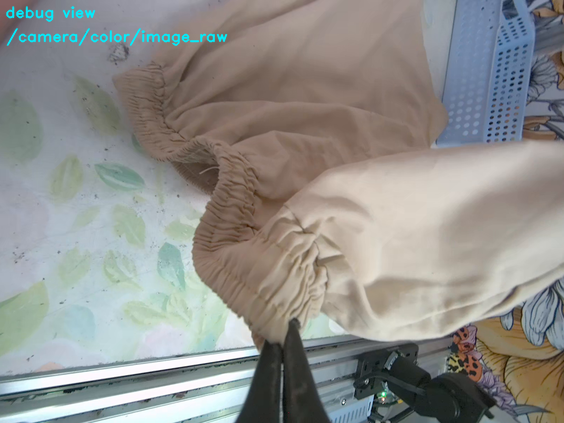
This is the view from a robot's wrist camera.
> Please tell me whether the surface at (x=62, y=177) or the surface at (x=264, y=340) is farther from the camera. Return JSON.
{"estimate": "surface at (x=62, y=177)"}
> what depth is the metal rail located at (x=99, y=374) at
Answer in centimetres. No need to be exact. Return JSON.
{"estimate_cm": 22}
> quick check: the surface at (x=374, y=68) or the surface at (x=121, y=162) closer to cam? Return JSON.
{"estimate": "surface at (x=121, y=162)"}
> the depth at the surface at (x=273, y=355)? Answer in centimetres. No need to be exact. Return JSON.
{"estimate_cm": 8}
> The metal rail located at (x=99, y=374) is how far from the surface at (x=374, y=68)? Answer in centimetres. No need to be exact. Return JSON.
{"estimate_cm": 47}
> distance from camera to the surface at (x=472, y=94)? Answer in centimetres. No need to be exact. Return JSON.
{"estimate_cm": 45}
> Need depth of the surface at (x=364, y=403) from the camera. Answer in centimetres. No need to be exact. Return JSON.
{"estimate_cm": 44}
